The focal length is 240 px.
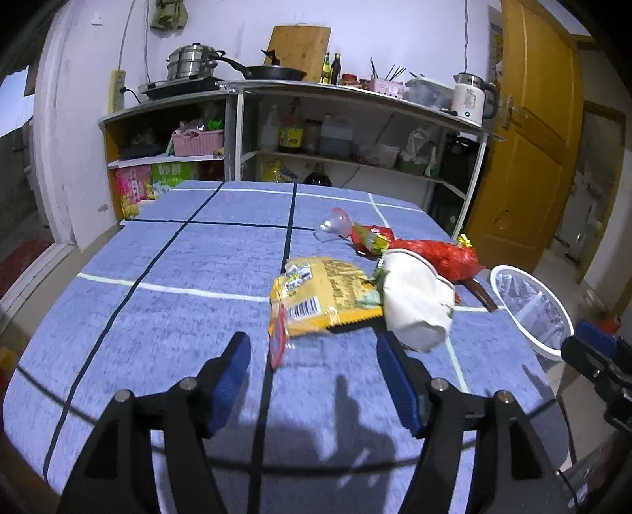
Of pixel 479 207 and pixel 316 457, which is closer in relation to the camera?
pixel 316 457

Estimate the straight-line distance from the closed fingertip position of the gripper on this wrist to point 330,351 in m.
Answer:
0.067

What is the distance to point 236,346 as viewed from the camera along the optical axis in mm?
98

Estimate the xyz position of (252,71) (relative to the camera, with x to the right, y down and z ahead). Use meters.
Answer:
(-0.240, -0.799, 0.704)

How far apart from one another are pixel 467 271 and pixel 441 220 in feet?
3.549

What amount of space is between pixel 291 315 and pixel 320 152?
3.548 ft

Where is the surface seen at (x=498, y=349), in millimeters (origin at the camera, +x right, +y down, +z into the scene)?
(203, 86, 198)

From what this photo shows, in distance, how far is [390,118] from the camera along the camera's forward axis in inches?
42.44

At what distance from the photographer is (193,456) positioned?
0.042 meters

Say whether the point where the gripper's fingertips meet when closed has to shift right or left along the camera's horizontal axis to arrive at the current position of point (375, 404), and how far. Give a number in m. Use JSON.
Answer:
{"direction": "right", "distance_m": 0.045}

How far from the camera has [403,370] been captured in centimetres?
8.2

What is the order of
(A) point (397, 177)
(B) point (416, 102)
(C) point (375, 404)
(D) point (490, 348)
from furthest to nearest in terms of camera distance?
(A) point (397, 177) > (B) point (416, 102) > (D) point (490, 348) > (C) point (375, 404)

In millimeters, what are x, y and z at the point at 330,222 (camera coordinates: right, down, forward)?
(26, -72, 352)

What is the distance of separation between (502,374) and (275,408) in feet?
0.716

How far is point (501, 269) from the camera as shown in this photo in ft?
1.243

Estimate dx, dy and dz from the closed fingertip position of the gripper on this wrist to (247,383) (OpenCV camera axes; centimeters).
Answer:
(-4.6, 4.5, 2.4)

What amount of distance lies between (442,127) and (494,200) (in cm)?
49.4

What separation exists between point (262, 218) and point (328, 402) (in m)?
0.292

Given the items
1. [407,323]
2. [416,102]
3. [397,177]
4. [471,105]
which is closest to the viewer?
[407,323]

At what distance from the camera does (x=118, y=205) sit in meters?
0.936

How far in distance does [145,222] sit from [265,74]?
80.9 centimetres

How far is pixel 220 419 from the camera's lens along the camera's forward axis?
0.218 feet

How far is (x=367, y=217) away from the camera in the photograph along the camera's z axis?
423 millimetres

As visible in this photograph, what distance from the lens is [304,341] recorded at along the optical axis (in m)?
0.193

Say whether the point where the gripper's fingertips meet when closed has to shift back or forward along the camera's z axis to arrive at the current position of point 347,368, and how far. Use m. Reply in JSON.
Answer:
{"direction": "forward", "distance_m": 0.046}

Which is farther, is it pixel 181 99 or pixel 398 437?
pixel 181 99

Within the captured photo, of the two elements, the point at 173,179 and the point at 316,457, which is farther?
the point at 173,179
